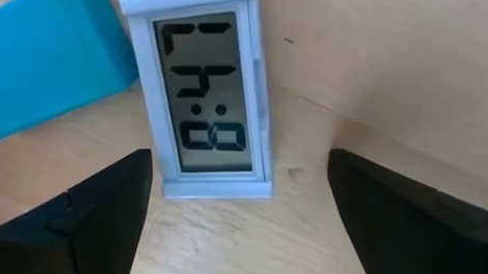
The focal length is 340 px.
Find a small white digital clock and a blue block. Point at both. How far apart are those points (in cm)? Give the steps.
Small white digital clock: at (206, 86), depth ~ 9.6 cm
Blue block: at (26, 55), depth ~ 9.3 cm
Difference in the image plane ~ 5.0 cm
Depth difference = 9.6 - 9.3 = 0.3 cm
Straight-line distance = sqrt(difference in the image plane**2 + depth difference**2) = sqrt(5.0**2 + 0.3**2) = 5.0 cm
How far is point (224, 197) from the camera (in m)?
0.11
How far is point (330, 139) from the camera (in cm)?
10.4
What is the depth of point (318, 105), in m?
0.10
